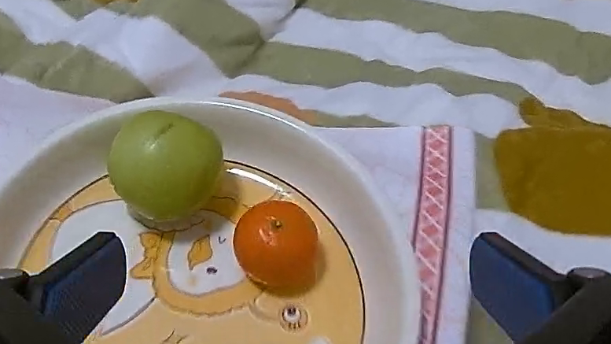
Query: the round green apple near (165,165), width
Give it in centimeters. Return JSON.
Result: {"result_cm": 5.1}
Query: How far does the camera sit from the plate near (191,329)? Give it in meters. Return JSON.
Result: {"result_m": 0.240}
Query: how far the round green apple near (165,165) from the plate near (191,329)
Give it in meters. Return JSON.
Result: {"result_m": 0.073}
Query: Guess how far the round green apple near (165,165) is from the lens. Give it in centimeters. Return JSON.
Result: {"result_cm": 24.9}
